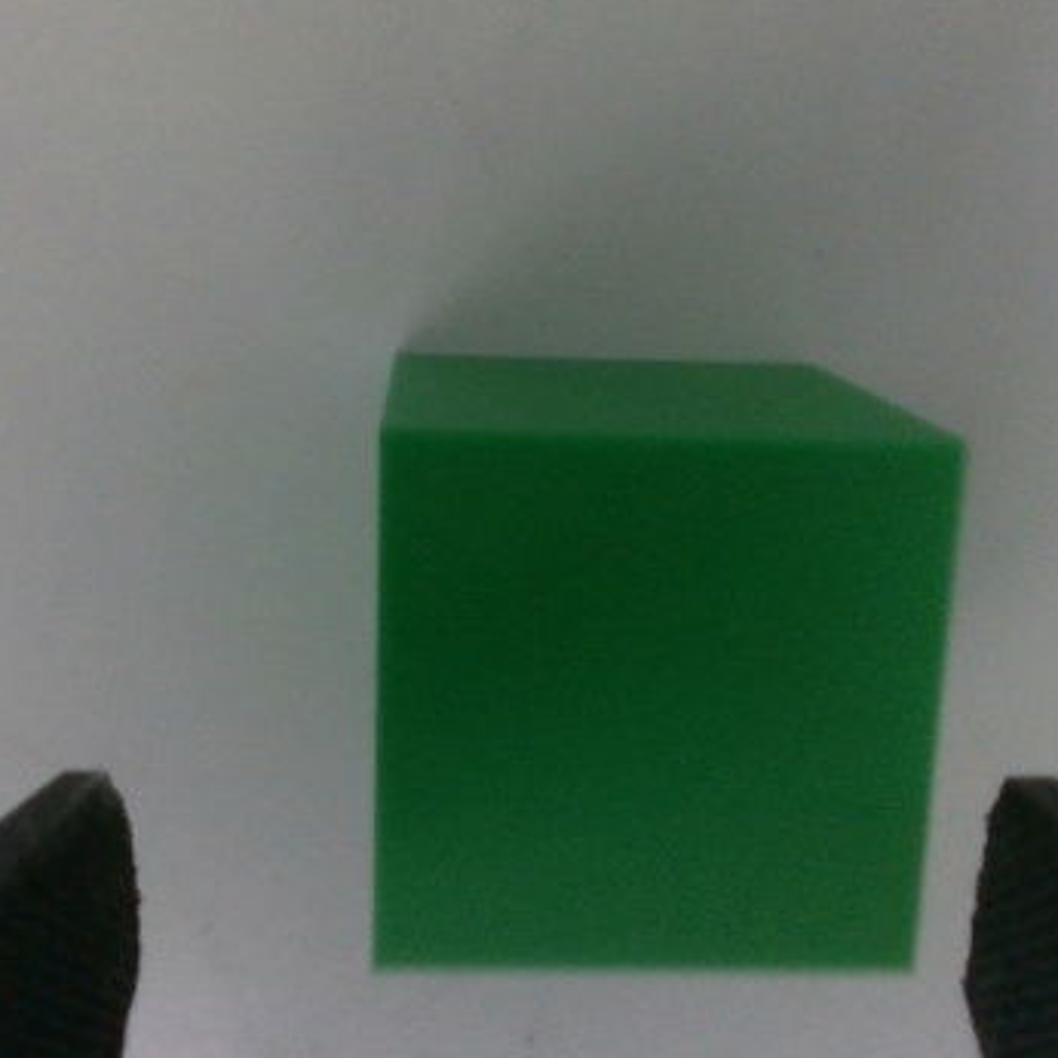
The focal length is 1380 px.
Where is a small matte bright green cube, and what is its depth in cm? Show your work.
Location: (654, 667)
Opposite edges: (379, 660), (943, 667)
Span in the image = sqrt((943 - 379)^2 + (667 - 660)^2) = 564 px
Actual span: about 4.8 cm
Distance from the camera = focal length * actual span / span in the image = 1380 * 4.8 / 564 = 11.7 cm
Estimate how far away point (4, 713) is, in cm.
16.6
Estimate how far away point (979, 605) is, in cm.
16.7
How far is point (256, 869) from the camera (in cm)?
17.1
